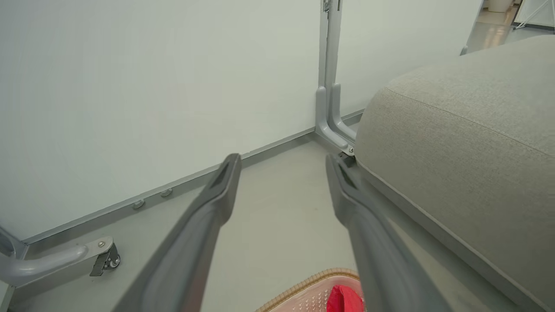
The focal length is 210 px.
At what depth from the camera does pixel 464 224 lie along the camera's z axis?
373 millimetres

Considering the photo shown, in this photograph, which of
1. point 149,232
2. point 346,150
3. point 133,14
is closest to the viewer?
point 133,14

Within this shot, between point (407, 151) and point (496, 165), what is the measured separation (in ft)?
0.46

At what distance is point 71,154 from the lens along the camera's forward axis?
452 millimetres

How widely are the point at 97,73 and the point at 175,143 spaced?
0.23 meters

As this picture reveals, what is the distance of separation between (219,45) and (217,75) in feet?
0.23

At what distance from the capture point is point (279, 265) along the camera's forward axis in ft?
1.60

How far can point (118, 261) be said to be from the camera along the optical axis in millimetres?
501

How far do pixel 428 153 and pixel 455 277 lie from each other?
28.0cm

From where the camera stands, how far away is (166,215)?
2.035ft

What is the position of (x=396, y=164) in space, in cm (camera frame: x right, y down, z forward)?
(26.4, 3.4, 47.0)

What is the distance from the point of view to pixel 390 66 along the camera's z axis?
0.84 meters

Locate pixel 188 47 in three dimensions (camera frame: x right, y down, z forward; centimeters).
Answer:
(-19.8, -22.7, 46.9)

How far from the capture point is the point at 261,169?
75.1cm

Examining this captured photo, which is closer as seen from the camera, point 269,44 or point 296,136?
point 269,44

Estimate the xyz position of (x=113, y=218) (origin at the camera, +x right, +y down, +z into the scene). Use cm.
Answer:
(-48.7, 20.7, 61.5)

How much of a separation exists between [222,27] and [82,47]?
27.5 centimetres

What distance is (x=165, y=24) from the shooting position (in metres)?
0.43

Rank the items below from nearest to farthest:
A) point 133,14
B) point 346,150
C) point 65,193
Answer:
point 133,14 < point 65,193 < point 346,150

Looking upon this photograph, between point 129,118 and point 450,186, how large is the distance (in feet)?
2.21

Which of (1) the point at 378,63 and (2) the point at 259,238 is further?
(1) the point at 378,63

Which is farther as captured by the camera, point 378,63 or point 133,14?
point 378,63

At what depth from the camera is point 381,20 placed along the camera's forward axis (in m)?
0.70
